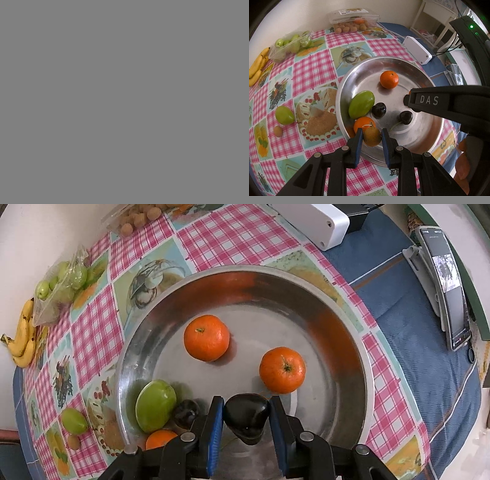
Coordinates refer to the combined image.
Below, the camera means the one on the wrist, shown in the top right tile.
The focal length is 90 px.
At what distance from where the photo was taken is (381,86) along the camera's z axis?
0.659 ft

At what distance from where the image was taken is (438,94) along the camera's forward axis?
0.146 feet

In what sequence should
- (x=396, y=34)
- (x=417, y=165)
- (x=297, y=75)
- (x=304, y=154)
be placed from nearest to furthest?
(x=417, y=165)
(x=304, y=154)
(x=297, y=75)
(x=396, y=34)

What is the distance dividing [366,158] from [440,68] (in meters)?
0.407

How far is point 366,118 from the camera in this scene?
14.7cm

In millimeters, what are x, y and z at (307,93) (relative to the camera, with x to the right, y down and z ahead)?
(-143, -29, 171)

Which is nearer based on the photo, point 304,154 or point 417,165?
point 417,165

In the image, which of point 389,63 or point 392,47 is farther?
point 392,47

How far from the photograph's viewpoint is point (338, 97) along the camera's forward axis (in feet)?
0.480

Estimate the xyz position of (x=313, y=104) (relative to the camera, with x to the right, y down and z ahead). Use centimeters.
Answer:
(-12.1, -0.4, 16.7)

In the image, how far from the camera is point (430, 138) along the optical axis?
6.34 inches

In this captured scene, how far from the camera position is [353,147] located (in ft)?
0.249

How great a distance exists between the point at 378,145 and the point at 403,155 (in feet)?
0.337

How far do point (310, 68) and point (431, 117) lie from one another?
13.09 inches

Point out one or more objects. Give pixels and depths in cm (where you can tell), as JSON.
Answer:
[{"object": "steel bowl", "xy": [366, 66], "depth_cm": 18.5}, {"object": "green fruit", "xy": [361, 104], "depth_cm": 15.1}, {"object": "small brown fruit", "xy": [278, 131]}]

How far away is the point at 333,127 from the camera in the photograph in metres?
0.160

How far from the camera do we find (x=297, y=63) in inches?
7.47

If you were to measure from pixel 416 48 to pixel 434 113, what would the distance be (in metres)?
0.298
